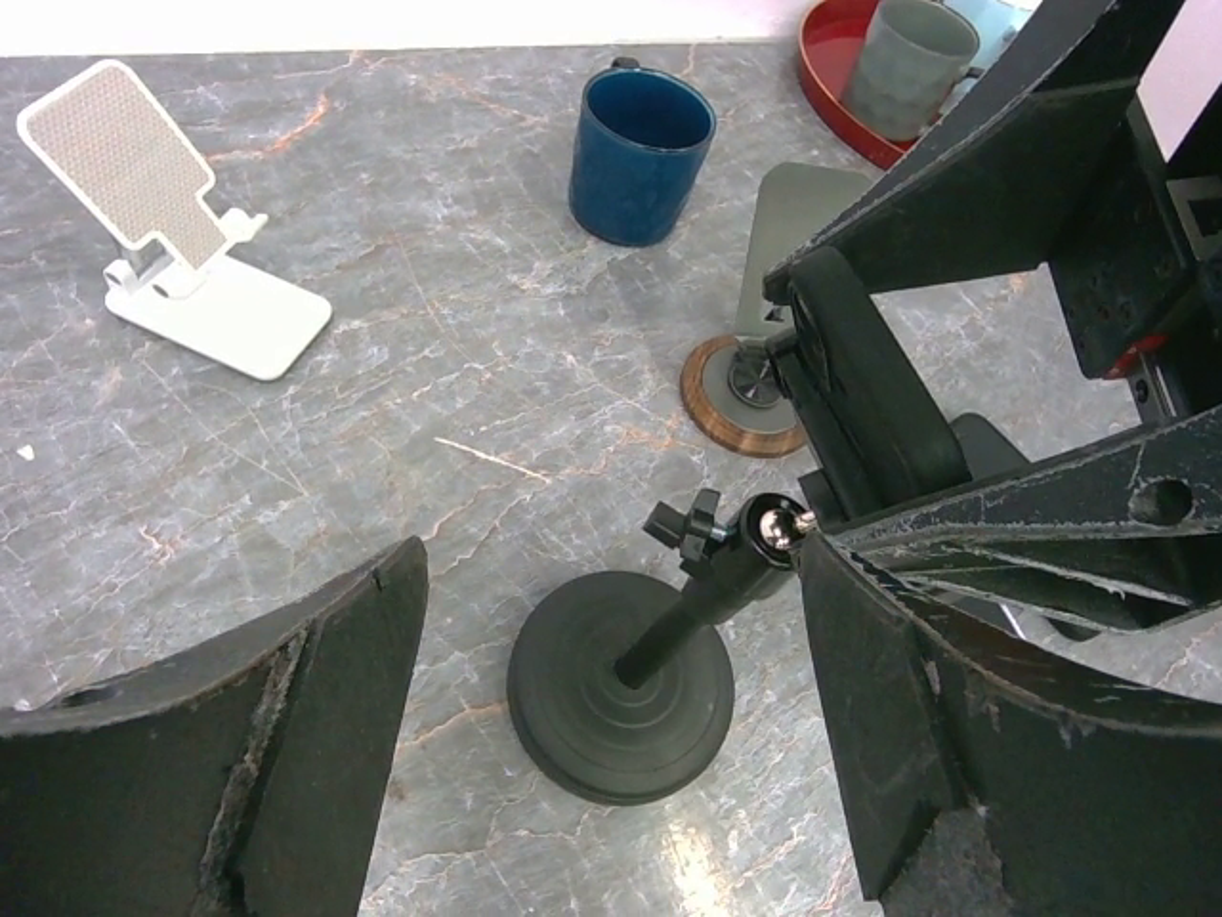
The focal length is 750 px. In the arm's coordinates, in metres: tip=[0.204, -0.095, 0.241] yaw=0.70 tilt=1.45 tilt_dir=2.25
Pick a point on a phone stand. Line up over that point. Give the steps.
Phone stand: at (621, 684)
Spot straight below the gripper: (520, 772)
Gap right in the image: about 0.043 m
Gap up in the image: about 0.037 m
Image right, in the arm's axes = (cos(yaw), sin(yaw)) = (cos(0.70), sin(0.70)) = (0.765, 0.644)
Image up, in the arm's axes = (-sin(yaw), cos(yaw)) = (-0.644, 0.765)
Move = gap right * image right + gap up * image up = 0.043 * (0.765, 0.644) + 0.037 * (-0.644, 0.765) = (0.009, 0.056) m
New position = tip + move = (0.204, -0.095) + (0.009, 0.056) = (0.213, -0.039) m
Length of the move = sqrt(0.009^2 + 0.056^2) = 0.057 m
Lined up before moving (within 0.02 m)? 0.057 >= 0.02, so no
